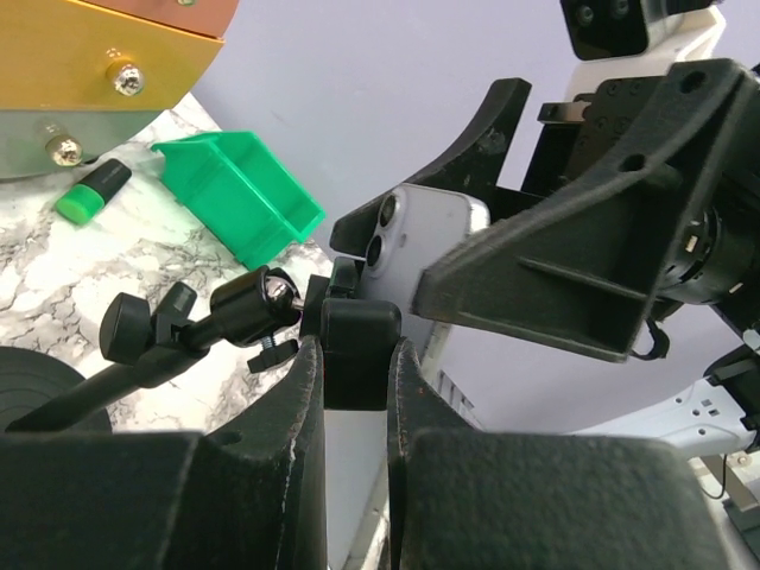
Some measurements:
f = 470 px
In this picture, the phone seen at <423, 220> is positioned, with respect to the green marker seen at <88, 196>, to the right.
the phone seen at <423, 220> is the destination; in depth from the camera, the green marker seen at <88, 196> goes closer
